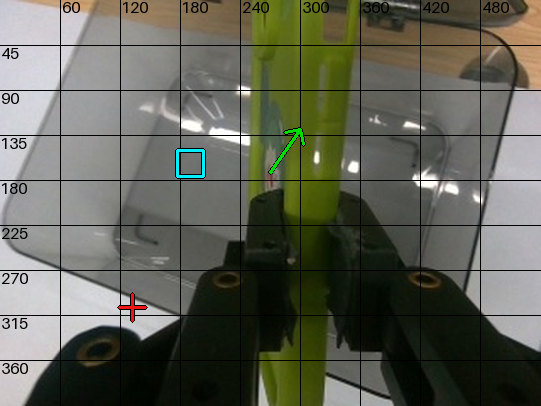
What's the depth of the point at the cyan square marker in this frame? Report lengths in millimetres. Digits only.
289
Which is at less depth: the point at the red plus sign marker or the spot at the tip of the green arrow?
spot at the tip of the green arrow
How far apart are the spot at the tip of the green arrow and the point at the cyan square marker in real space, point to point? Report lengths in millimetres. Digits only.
216
